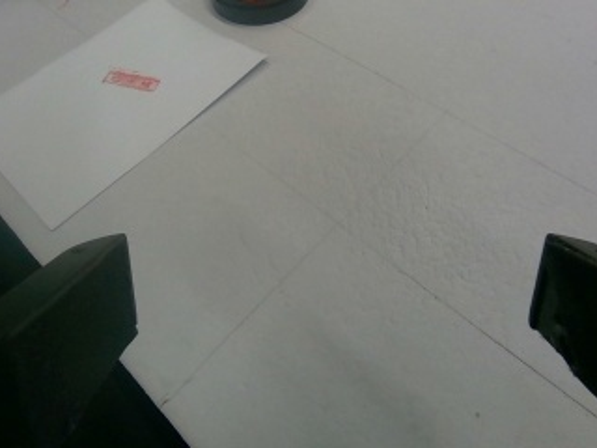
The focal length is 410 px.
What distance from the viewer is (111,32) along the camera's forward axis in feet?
0.878

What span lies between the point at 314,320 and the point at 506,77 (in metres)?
0.178

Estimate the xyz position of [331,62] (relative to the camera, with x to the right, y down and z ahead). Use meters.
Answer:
(0.020, -0.097, 0.244)

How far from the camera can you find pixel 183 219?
19.6 centimetres

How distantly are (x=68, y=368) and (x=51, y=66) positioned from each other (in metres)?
0.252

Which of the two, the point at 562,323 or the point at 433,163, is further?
the point at 433,163

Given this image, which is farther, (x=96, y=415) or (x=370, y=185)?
(x=370, y=185)

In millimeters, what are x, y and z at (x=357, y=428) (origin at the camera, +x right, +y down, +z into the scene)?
(22, 76, 150)

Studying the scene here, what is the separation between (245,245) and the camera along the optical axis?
18.8 centimetres

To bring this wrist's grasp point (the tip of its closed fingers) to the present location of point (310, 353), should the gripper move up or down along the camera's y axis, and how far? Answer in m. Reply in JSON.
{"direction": "down", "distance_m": 0.046}

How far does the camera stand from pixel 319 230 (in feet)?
0.623

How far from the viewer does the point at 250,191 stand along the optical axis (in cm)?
20.2

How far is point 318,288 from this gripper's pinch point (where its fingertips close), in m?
0.068

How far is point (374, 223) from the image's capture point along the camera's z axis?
7.51 inches

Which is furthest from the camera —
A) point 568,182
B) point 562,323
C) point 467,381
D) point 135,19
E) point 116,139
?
point 135,19

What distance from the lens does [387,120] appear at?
22.0cm

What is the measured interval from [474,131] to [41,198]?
228 millimetres

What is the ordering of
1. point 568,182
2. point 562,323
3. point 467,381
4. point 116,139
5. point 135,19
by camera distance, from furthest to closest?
1. point 135,19
2. point 116,139
3. point 568,182
4. point 467,381
5. point 562,323

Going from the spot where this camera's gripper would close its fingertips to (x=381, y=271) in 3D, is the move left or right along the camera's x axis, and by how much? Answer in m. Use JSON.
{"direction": "right", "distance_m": 0.029}

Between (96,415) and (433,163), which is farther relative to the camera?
(433,163)

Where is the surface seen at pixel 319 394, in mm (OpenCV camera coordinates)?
(8, 66, 156)

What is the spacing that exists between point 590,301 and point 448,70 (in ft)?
0.642

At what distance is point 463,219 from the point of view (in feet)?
0.621

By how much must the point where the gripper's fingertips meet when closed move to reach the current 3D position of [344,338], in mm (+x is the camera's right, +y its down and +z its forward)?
(11, 41, 53)

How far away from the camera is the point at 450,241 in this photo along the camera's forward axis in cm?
18.4

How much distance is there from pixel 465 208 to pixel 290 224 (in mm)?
83

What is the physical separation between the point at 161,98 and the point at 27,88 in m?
0.088
